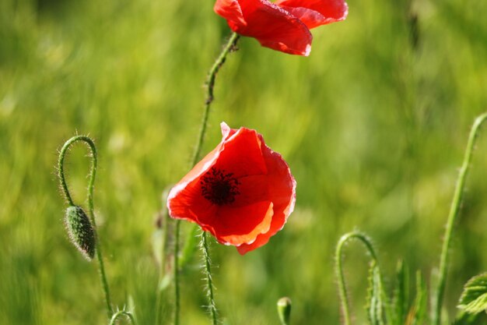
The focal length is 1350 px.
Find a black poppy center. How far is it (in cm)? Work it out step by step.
Pixel: (219, 186)
Edges: (201, 177), (235, 196)
Span in the image = √((235 - 201)² + (196 - 177)²) = 39 px
Physical span ≈ 1.6 cm
Depth = focal length × physical span / span in the image = 1350 × 1.6 / 39 = 55.4 cm
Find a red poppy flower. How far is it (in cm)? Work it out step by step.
Pixel: (237, 191)
Edges: (170, 214), (290, 172)
Span in the image = √((290 - 170)² + (214 - 172)²) = 127 px
Physical span ≈ 5.2 cm
Depth = focal length × physical span / span in the image = 1350 × 5.2 / 127 = 55.3 cm
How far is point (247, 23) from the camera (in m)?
0.573
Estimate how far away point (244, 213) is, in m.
0.559
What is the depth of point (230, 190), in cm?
57.1
